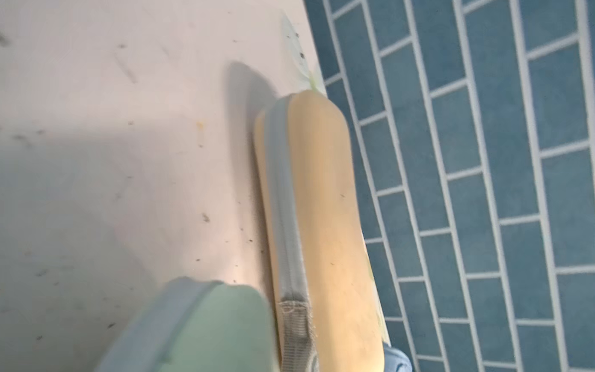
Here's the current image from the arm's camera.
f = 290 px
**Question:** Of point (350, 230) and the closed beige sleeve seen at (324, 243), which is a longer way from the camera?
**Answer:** The more distant is point (350, 230).

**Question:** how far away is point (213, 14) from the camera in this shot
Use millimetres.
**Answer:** Estimated at 175mm.

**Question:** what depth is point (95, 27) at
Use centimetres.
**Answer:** It's roughly 10.5cm from the lens.

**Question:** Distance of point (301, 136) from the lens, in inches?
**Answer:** It's 6.0in away.

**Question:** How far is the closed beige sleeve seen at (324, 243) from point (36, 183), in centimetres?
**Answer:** 11.8cm or so.

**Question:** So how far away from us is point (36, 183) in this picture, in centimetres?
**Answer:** 7.5cm.

